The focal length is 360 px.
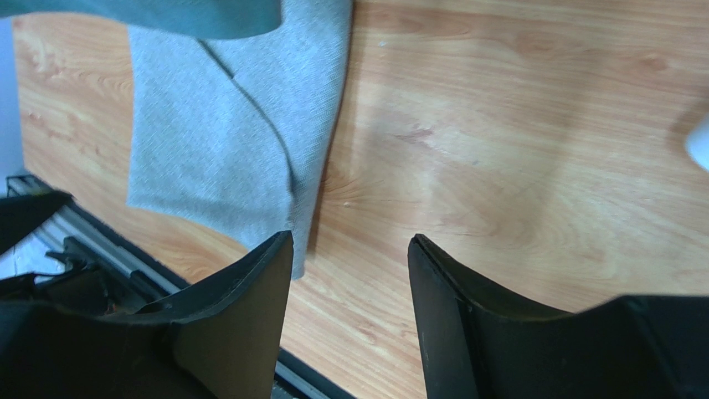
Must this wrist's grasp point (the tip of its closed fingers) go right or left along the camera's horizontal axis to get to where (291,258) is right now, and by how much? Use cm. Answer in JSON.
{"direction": "left", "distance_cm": 2.4}

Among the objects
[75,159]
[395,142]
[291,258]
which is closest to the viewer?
[291,258]

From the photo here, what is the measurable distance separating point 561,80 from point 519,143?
0.035 m

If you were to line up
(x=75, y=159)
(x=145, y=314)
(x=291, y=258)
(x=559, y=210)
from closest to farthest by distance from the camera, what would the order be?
(x=145, y=314)
(x=291, y=258)
(x=559, y=210)
(x=75, y=159)

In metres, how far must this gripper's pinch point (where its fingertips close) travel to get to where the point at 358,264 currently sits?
0.106

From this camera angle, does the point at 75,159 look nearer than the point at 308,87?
No

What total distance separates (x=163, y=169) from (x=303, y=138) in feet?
0.601

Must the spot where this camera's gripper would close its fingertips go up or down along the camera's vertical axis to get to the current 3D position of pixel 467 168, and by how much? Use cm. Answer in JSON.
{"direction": "up", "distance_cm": 3.4}

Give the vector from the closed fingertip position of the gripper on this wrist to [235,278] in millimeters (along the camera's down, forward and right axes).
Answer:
(4, -56, -29)

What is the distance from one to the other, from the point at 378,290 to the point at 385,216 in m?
0.053

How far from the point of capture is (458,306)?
75mm

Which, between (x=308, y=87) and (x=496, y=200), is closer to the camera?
(x=496, y=200)

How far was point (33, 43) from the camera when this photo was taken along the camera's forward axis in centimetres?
45.4

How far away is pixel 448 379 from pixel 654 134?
0.151 meters

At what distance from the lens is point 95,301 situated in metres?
0.416

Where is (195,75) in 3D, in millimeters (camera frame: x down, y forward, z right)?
(-106, 304, -132)

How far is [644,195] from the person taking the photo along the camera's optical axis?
0.163 metres

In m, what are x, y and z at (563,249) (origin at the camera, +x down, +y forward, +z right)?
(0.027, 0.183, 0.110)

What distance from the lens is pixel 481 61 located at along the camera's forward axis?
189mm

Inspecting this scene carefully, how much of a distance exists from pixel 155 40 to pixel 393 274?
0.298 metres

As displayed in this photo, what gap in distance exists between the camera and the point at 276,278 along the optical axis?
0.118 metres

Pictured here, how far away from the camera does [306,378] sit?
12.08 inches

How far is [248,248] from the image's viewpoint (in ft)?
0.995

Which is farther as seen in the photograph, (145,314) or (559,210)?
(559,210)

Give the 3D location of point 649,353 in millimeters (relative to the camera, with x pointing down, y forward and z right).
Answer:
(14, 32, 27)

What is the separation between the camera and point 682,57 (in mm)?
149

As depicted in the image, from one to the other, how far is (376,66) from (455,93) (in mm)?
53
